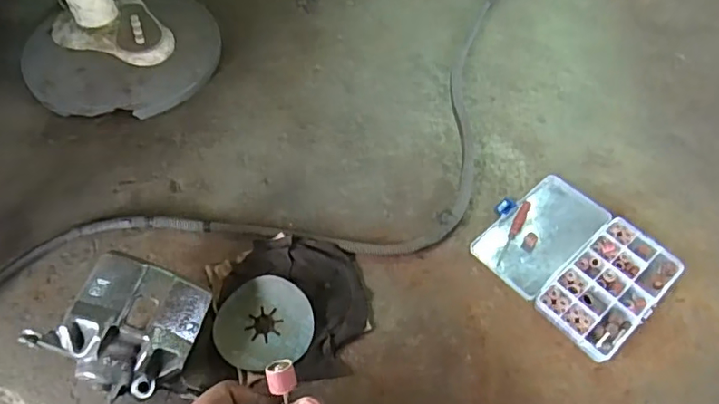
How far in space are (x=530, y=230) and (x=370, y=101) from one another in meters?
0.307

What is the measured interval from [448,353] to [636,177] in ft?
1.268

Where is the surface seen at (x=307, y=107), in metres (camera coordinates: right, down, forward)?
(-0.077, -0.142, 0.798)

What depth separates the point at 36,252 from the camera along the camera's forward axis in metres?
0.637

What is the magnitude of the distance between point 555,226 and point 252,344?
40.1cm

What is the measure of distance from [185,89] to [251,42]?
0.147m

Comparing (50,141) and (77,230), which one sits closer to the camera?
(77,230)

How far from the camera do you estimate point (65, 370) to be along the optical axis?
0.568 metres

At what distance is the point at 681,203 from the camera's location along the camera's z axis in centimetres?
72.3

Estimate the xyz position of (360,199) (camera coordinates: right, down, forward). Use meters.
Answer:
(0.001, -0.003, 0.711)

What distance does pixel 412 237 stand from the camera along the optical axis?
0.678 metres

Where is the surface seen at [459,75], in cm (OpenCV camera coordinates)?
(15.7, -20.0, 84.2)

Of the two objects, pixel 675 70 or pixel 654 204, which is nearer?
pixel 654 204

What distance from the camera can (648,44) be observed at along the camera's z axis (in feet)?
3.026

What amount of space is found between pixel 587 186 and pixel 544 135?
10.1cm

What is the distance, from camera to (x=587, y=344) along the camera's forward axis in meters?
0.591

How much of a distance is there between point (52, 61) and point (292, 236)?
1.545 feet

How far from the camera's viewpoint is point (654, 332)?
61.1 cm

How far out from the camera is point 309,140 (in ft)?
2.515

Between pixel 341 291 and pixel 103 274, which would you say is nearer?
pixel 103 274

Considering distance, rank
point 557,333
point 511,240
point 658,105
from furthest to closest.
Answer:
point 658,105 > point 511,240 > point 557,333

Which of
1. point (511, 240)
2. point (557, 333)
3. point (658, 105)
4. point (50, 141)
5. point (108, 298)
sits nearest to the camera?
point (108, 298)

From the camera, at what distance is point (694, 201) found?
2.377 feet
